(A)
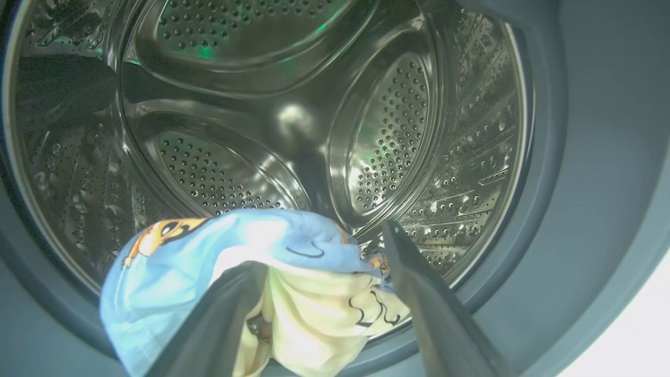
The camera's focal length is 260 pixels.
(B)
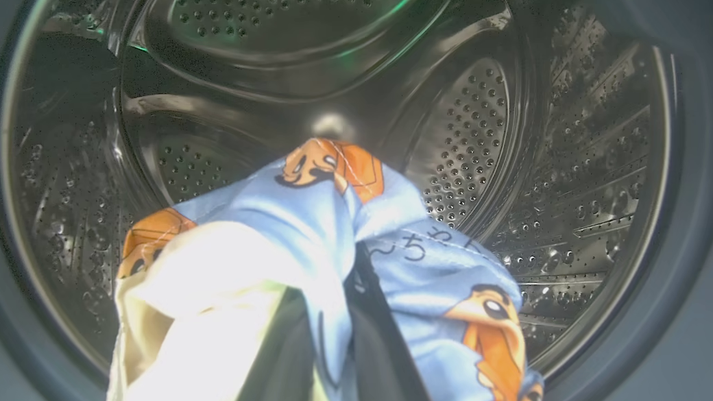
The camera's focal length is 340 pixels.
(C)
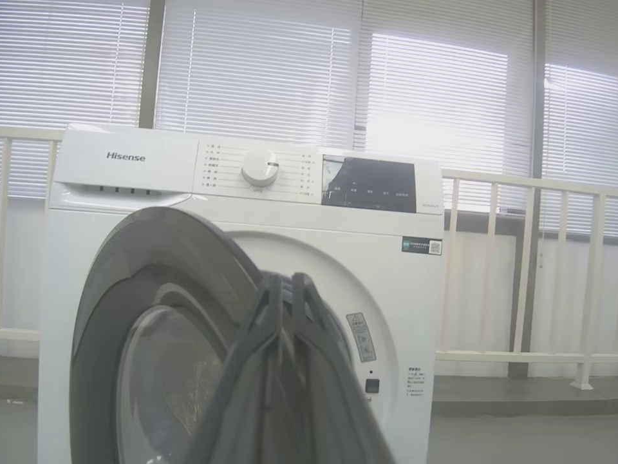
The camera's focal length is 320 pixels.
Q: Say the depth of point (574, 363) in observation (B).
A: roughly 197 millimetres
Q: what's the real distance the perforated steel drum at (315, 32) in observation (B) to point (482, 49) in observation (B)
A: roughly 180 millimetres
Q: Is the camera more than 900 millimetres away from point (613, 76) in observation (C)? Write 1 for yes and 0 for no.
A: 1
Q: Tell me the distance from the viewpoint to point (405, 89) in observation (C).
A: roughly 1711 millimetres
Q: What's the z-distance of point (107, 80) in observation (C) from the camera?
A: roughly 1529 millimetres
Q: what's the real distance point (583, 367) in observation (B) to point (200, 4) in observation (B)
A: roughly 421 millimetres
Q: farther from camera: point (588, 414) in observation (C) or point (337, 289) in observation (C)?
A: point (588, 414) in observation (C)
